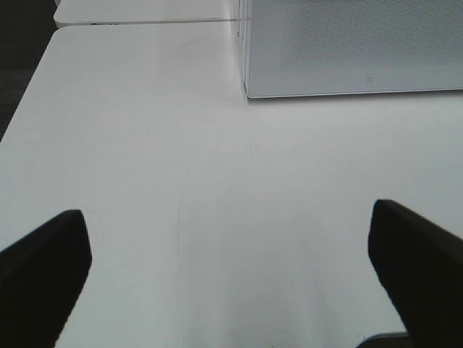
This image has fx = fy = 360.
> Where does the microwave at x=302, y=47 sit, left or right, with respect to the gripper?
right
